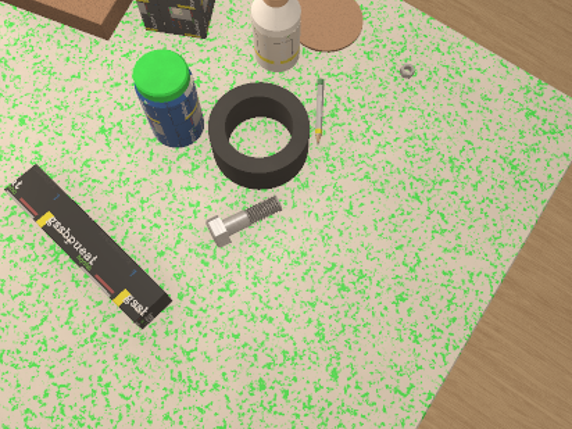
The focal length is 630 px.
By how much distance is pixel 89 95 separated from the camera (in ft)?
2.515

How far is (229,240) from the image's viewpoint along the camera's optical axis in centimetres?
68.4

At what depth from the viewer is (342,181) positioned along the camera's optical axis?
72.8 cm

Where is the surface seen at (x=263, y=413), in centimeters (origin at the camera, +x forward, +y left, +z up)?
(64.0, 2.3, -20.3)

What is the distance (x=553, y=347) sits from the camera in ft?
4.641

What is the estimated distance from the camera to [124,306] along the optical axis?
639 millimetres

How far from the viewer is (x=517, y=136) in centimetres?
74.8

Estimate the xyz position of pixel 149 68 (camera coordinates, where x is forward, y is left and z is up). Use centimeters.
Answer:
(64.2, 13.7, 14.7)

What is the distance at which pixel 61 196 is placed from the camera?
26.74 inches

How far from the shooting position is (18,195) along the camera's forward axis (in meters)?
0.680

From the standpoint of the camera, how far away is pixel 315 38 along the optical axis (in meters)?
0.791
